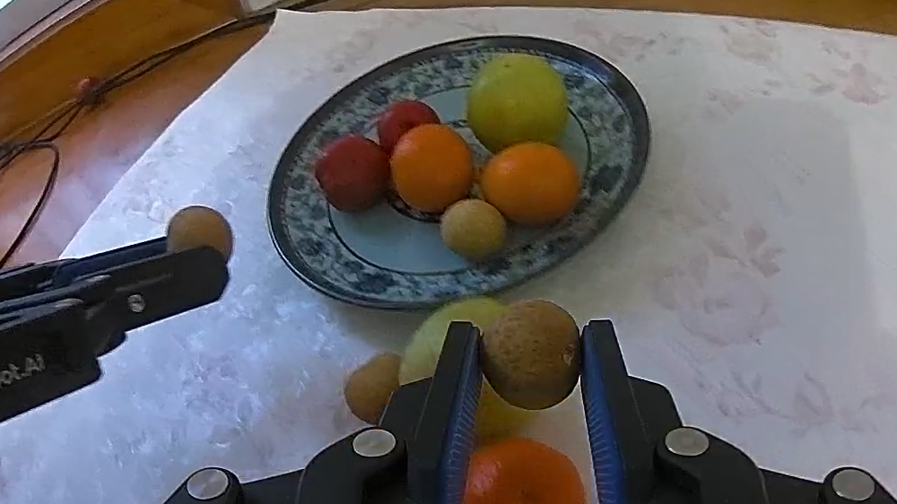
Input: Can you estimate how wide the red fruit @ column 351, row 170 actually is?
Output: 3.1 cm
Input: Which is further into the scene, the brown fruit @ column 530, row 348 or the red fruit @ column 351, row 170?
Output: The red fruit
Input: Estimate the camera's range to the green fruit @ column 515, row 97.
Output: 22.4 cm
